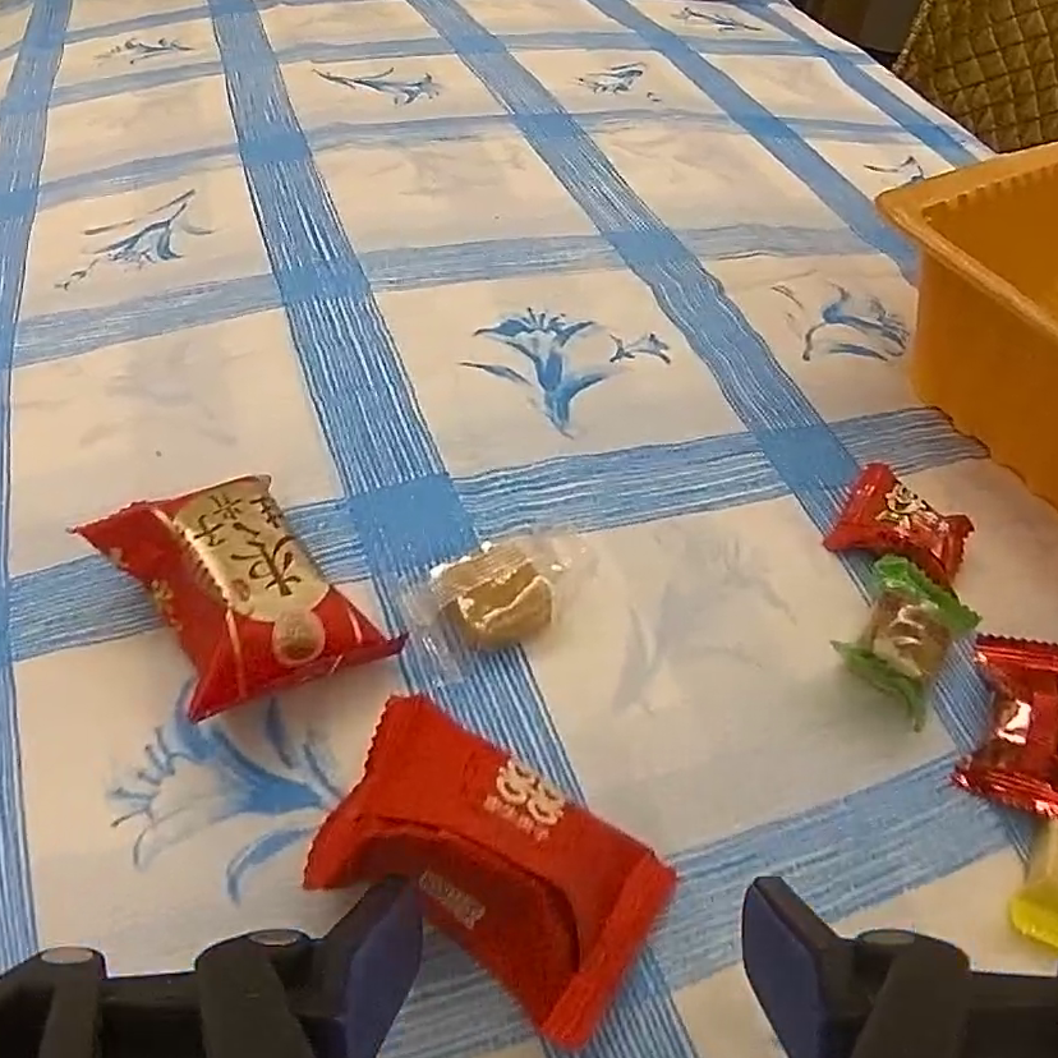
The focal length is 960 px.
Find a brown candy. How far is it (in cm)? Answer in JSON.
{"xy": [495, 603], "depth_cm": 20.9}
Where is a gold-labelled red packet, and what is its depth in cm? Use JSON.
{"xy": [239, 596], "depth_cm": 17.9}
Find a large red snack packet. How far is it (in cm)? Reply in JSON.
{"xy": [495, 863], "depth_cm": 15.9}
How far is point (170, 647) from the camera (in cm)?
20.2
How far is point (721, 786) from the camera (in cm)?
20.5
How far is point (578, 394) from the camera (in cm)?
26.8
